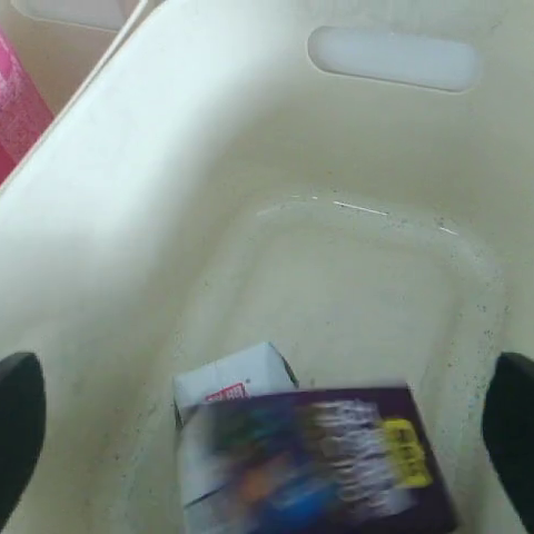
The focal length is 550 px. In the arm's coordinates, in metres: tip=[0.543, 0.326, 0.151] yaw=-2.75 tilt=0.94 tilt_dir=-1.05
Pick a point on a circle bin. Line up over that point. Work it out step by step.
Circle bin: at (375, 188)
Where the gripper would land: (321, 496)
Error right in the image ≈ 0.039 m
Error up in the image ≈ 0.155 m
Image right, in the arm's axes = (cos(yaw), sin(yaw)) = (cos(-2.75), sin(-2.75)) = (-0.924, -0.382)
Image up, in the arm's axes = (-sin(yaw), cos(yaw)) = (0.382, -0.924)
Move = error right × image right + error up × image up = 0.039 × (-0.924, -0.382) + 0.155 × (0.382, -0.924) = (0.023, -0.158) m
Goal = tip + move = (0.543, 0.326) + (0.023, -0.158) = (0.566, 0.168) m
Length of the move = √(0.023² + (-0.158)²) = 0.160 m
Lined up already (within 0.02 m)? 0.160 ≥ 0.02, so no
